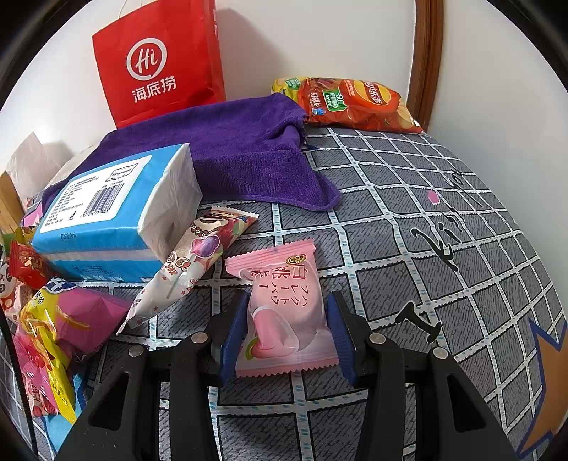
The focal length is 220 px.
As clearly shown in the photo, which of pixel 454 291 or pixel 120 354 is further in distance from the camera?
pixel 454 291

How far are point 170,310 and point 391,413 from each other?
126 millimetres

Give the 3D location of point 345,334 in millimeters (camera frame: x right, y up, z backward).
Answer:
(22, -35, -76)

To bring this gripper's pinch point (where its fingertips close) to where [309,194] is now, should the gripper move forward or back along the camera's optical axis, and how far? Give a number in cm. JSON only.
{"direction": "forward", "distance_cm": 3.3}

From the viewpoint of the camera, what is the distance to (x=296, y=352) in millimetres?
93

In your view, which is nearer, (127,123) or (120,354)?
(120,354)

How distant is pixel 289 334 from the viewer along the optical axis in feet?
0.318

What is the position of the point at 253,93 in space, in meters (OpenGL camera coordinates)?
(-0.077, 0.329, -0.400)

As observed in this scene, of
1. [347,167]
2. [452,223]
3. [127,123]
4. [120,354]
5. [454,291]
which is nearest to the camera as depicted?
[120,354]

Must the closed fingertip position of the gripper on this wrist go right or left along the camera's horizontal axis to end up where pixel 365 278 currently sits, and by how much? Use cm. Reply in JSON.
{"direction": "right", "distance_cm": 4.6}

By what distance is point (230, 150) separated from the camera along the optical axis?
0.231 meters

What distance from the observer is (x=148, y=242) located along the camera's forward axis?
0.096 metres

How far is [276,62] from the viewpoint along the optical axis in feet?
1.157

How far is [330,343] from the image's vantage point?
0.097m

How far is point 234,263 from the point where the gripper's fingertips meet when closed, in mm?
42

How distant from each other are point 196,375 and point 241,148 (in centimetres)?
23.5

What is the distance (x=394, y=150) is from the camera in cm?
24.5

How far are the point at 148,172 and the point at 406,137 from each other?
1.111 feet

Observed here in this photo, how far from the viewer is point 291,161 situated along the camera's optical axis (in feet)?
0.524

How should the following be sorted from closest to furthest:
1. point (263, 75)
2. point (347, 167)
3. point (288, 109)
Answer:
point (347, 167) → point (288, 109) → point (263, 75)

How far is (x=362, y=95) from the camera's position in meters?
0.262

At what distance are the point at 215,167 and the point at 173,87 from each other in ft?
0.886

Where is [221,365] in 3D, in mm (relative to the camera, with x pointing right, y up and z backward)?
(-22, -42, -63)

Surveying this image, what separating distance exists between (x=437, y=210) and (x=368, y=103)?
20.0cm

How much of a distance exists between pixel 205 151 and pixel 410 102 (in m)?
0.530

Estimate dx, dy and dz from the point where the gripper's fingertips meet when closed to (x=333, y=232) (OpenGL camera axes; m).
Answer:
(0.031, 0.043, -0.023)

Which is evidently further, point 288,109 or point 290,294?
point 288,109
